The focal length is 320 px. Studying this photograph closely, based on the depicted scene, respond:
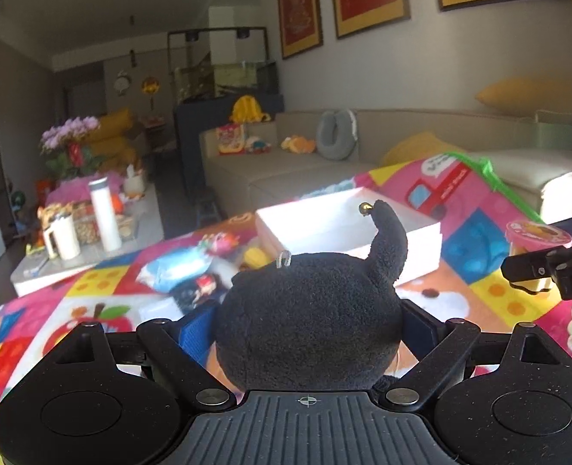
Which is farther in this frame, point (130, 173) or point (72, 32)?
point (72, 32)

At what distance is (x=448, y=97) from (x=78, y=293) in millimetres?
1589

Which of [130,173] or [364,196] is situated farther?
[130,173]

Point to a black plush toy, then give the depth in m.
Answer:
(313, 316), 0.116 m

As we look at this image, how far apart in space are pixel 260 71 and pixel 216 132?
3.305 feet

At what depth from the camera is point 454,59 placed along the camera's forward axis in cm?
120.0

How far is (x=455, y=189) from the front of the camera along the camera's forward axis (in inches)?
18.08

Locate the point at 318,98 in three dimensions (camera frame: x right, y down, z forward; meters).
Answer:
(0.242, -1.046, 2.359)

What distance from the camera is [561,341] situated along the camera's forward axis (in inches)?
8.77

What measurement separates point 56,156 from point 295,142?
4.865ft

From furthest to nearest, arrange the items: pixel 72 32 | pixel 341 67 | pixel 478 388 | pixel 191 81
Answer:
pixel 72 32 → pixel 191 81 → pixel 341 67 → pixel 478 388

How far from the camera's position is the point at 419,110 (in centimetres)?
126.5

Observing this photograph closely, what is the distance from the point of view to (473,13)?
1.000 meters

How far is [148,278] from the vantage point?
1.328 feet

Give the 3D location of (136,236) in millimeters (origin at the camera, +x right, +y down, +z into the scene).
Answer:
(-512, 16, 1018)

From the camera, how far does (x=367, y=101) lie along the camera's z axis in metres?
1.856

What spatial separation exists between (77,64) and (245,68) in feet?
12.764

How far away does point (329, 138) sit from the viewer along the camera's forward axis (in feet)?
5.858
